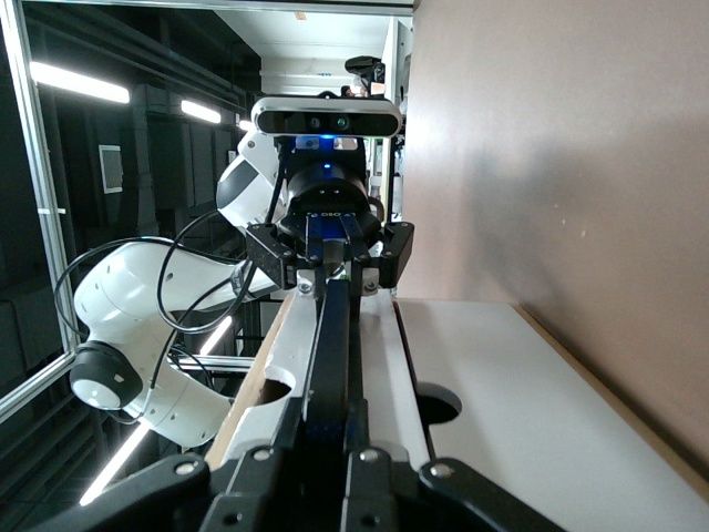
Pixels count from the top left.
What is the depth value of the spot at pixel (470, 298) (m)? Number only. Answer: 0.546
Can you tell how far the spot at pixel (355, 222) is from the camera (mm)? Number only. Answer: 314
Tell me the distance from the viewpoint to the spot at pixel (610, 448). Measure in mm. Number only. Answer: 185
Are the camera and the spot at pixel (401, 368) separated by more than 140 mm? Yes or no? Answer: yes
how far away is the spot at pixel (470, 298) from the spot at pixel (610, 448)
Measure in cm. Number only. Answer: 36.4
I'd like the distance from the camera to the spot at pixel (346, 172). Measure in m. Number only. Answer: 0.340
